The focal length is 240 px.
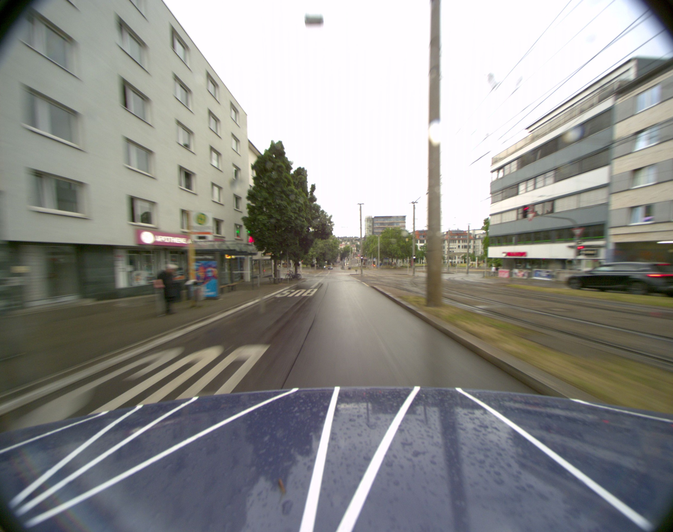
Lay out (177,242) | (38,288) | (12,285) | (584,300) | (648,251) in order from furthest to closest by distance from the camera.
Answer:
(648,251) → (177,242) → (584,300) → (38,288) → (12,285)

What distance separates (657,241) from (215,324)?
92.3 ft

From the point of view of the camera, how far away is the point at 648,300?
917 cm

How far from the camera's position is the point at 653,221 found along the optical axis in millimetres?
16679

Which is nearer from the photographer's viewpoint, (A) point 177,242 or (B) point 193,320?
(B) point 193,320

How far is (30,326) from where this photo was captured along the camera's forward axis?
6667 mm

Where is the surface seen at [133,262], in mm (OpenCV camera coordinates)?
(-10805, -326, 12463)

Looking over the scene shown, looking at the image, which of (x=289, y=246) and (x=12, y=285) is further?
(x=289, y=246)

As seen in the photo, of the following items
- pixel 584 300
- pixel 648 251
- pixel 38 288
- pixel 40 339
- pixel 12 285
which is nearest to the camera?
pixel 40 339

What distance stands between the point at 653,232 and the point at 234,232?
31.9 m

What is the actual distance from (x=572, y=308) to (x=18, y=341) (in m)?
15.5

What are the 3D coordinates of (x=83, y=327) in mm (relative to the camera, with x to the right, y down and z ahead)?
(-6911, 1606, 6423)

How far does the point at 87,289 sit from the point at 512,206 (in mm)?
39454

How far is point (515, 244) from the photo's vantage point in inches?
1180

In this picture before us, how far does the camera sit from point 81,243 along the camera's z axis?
9.17 meters

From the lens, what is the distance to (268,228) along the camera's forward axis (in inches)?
756

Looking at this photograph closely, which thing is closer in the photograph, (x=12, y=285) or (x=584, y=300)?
(x=12, y=285)

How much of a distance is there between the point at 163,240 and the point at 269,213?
291 inches

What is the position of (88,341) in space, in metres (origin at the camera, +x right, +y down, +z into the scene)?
(-5.43, 1.58, 5.14)

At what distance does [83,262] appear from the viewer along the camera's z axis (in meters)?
9.64

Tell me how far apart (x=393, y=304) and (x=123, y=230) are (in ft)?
41.6

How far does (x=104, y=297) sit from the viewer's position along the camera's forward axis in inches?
409

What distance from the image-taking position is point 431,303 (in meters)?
7.51
